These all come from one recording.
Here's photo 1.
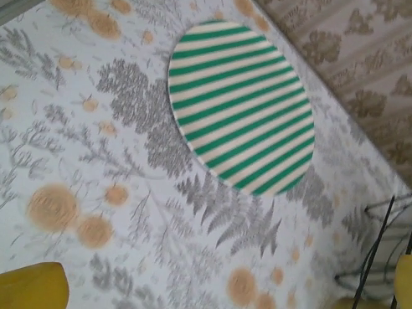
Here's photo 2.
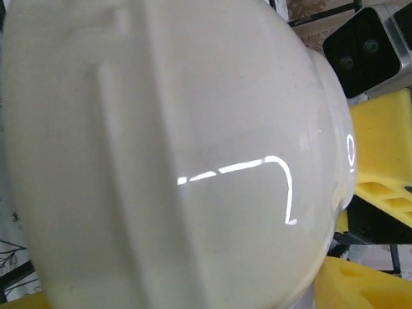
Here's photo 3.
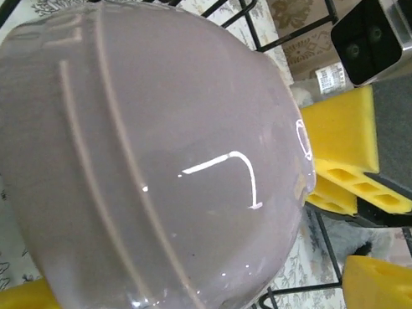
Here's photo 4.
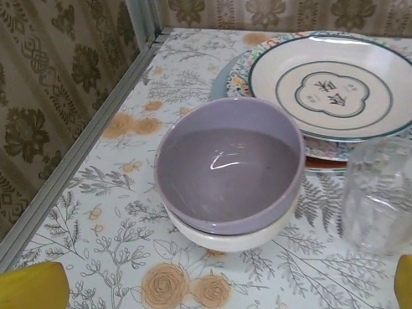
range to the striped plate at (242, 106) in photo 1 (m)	0.443
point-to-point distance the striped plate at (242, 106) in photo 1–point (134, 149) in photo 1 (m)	0.170
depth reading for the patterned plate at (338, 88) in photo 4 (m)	0.385
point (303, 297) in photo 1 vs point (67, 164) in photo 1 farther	point (303, 297) in photo 1
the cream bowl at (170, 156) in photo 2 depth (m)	0.058
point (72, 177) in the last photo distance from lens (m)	0.380
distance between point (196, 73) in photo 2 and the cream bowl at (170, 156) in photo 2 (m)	0.016
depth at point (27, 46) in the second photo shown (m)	0.059
